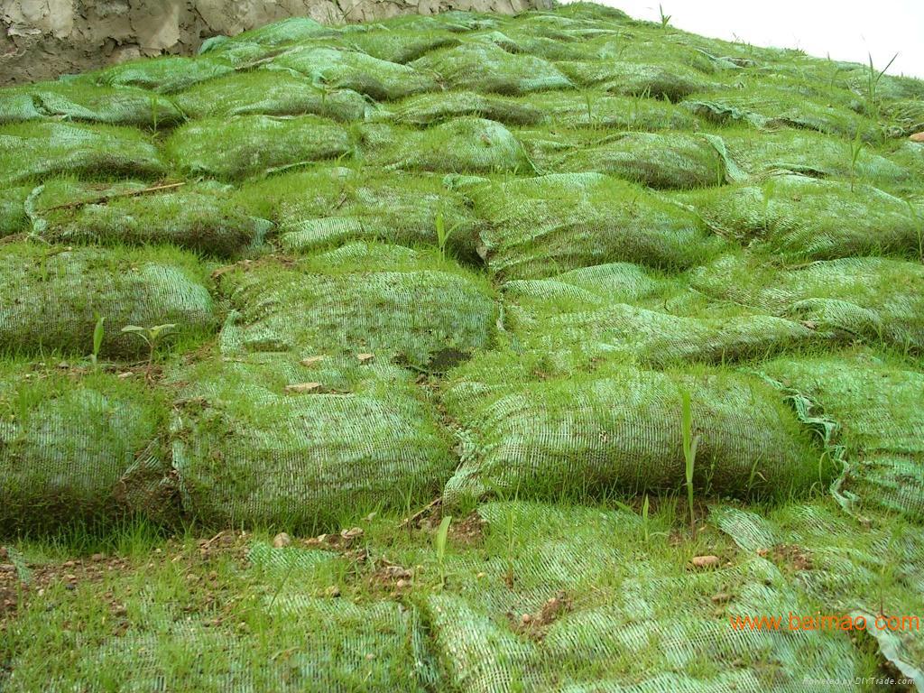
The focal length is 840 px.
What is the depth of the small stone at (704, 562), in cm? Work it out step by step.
Endpoints: (690, 562), (719, 560)
Physical span ≈ 6.9 cm
Apparent span = √((719 − 690)² + (562 − 560)²) = 29 px
Depth = focal length × physical span ÷ apparent span = 840 × 6.9 ÷ 29 = 199.9 cm
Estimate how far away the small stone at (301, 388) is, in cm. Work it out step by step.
Endpoints: (285, 389), (321, 385)
Physical span ≈ 10.9 cm
Apparent span = √((321 − 285)² + (389 − 385)²) = 36 px
Depth = focal length × physical span ÷ apparent span = 840 × 10.9 ÷ 36 = 254.3 cm
